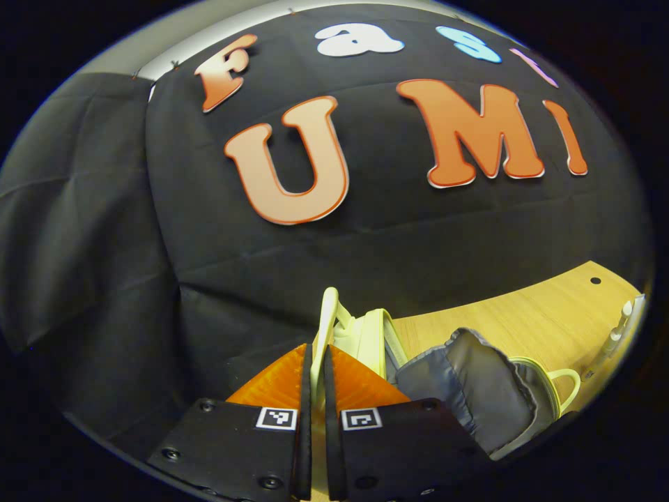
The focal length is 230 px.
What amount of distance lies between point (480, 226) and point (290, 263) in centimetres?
56.8

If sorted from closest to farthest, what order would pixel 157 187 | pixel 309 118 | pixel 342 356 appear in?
1. pixel 342 356
2. pixel 309 118
3. pixel 157 187

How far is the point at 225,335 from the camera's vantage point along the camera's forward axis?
2.130 feet

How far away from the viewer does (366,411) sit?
0.063m

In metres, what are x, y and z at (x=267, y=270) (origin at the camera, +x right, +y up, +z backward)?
(-0.204, -0.069, -0.660)

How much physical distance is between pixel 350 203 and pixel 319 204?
79 mm

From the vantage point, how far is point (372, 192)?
54.2cm

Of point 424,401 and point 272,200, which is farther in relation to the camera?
point 272,200

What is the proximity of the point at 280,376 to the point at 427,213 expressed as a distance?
1.815 feet

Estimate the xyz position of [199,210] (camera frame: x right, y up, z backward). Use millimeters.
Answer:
(-428, 152, -610)

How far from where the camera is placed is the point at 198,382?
535 mm

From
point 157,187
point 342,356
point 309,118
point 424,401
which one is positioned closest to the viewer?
point 424,401

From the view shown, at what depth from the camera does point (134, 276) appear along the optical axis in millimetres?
466

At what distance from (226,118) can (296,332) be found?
85.3 cm

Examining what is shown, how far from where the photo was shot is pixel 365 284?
0.642 metres

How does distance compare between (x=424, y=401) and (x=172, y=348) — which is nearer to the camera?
(x=424, y=401)

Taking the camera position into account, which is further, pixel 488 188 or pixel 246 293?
pixel 246 293

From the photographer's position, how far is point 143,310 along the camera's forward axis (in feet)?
1.514

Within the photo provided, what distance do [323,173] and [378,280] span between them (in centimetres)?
36.6

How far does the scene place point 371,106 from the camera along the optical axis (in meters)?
0.456

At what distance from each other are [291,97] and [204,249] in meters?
0.593

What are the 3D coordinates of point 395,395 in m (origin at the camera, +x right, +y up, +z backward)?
(0.029, -0.074, -0.079)

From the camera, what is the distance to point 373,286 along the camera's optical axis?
0.640 metres
